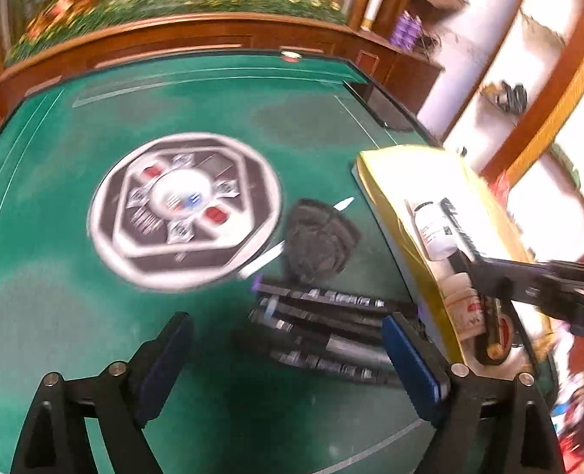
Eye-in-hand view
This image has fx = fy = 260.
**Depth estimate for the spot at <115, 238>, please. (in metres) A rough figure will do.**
0.20 m

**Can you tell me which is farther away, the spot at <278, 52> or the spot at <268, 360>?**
the spot at <278, 52>

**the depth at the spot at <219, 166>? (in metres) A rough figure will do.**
0.27 m

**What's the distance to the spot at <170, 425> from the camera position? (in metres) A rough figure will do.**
0.13 m

